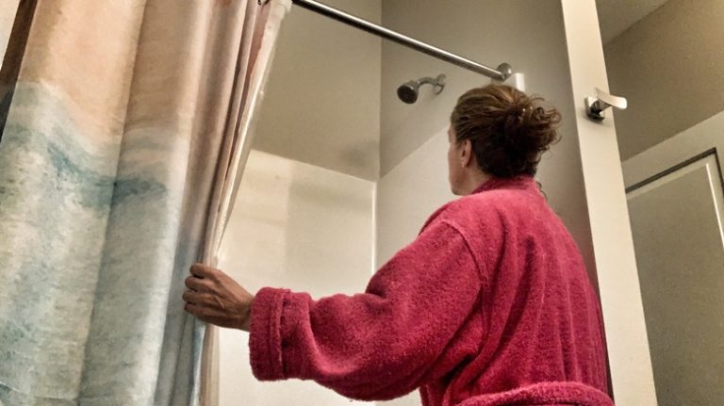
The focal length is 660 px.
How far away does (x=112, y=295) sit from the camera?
0.88 m

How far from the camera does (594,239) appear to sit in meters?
1.16

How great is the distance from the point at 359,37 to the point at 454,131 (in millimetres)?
1088

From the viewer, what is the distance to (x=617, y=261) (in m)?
1.17

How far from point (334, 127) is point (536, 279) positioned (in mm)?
1172

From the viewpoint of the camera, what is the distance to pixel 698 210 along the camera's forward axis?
1633mm

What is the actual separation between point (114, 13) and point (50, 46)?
155 mm

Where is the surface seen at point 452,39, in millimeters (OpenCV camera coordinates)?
(256, -462, 1859)

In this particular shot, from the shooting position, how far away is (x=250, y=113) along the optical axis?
1106 mm

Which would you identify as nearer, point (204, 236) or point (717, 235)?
point (204, 236)

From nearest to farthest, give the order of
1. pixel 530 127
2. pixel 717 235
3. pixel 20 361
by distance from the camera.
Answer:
pixel 20 361
pixel 530 127
pixel 717 235

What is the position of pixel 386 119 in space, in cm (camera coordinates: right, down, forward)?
(8, -26, 207)

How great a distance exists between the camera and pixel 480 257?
935 millimetres

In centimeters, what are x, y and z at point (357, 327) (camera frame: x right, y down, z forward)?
(-1, 16, 87)

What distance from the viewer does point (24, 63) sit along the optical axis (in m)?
0.88

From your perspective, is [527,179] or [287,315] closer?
[287,315]

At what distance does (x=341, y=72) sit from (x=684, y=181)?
1.04m

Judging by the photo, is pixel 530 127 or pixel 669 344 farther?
pixel 669 344

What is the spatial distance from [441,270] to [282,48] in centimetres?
129

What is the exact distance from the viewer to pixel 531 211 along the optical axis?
102cm

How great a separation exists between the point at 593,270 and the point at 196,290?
67 cm

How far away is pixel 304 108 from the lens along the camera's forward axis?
77.9 inches

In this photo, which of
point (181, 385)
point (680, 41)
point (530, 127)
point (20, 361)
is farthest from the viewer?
point (680, 41)
